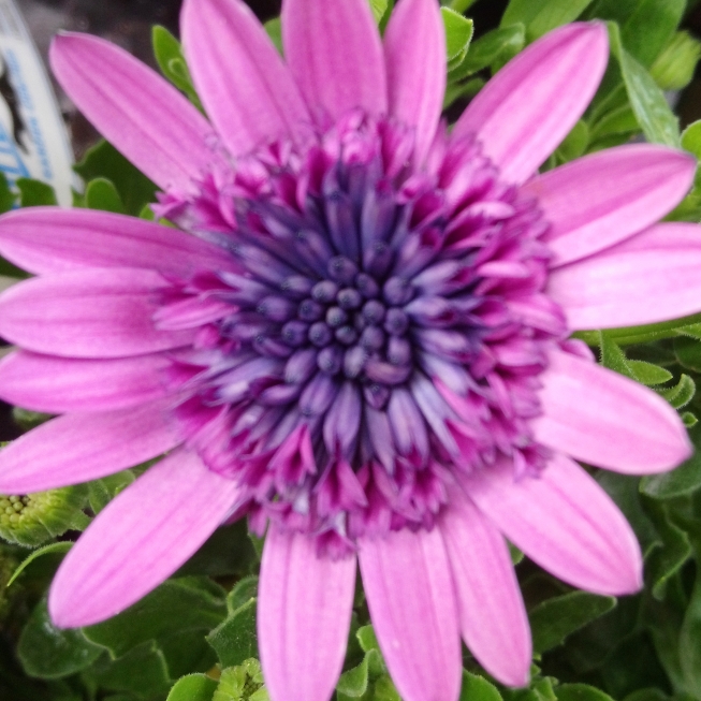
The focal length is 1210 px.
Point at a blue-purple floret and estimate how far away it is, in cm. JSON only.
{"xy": [366, 329], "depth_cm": 10.2}
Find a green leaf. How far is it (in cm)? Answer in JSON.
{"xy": [161, 615], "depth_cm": 12.6}
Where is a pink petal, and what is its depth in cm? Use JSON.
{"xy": [486, 593], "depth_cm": 10.2}
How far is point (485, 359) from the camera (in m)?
0.099
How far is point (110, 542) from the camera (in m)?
0.102
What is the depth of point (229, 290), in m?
0.103
